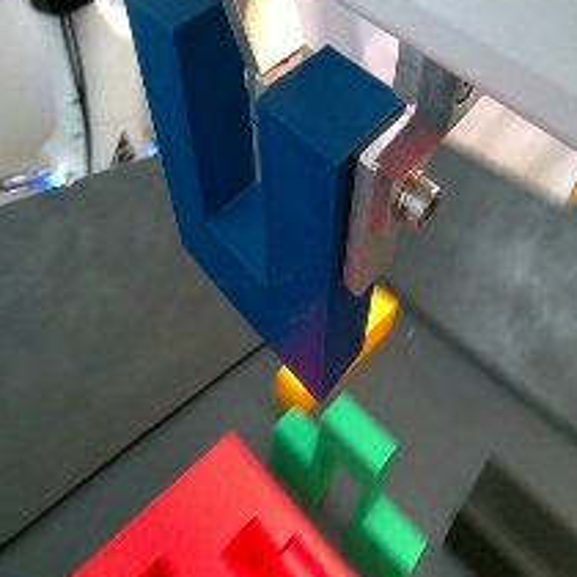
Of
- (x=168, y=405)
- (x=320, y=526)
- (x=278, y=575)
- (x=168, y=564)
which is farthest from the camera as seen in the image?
(x=168, y=405)

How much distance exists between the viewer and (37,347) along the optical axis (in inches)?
15.43

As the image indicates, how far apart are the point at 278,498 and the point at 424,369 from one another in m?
0.289

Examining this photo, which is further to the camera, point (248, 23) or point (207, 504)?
point (207, 504)

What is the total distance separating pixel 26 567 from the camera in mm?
359

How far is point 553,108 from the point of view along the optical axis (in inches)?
2.57

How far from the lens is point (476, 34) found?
70 mm

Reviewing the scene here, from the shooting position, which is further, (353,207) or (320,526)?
(320,526)

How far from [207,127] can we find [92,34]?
16.56 inches

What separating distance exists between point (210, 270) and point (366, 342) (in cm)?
38.6

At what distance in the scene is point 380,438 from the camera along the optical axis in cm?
36.4

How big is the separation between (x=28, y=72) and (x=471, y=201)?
0.754 meters

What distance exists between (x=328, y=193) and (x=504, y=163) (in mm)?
683

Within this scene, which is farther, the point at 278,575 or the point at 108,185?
the point at 108,185

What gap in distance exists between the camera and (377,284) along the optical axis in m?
0.686

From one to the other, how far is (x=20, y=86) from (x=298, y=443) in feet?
2.261

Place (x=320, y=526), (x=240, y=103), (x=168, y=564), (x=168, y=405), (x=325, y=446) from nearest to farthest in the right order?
(x=240, y=103)
(x=168, y=564)
(x=325, y=446)
(x=320, y=526)
(x=168, y=405)

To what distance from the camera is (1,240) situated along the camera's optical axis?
37.7cm

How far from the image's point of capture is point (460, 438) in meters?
0.508

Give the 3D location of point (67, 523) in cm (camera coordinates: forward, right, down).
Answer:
(38.6, -20.2, 16.1)

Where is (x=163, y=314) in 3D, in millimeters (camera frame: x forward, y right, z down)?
(476, -137, 22)

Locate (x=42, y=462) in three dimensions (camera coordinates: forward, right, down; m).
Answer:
(0.387, -0.223, 0.119)

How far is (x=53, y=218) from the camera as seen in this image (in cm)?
40.7
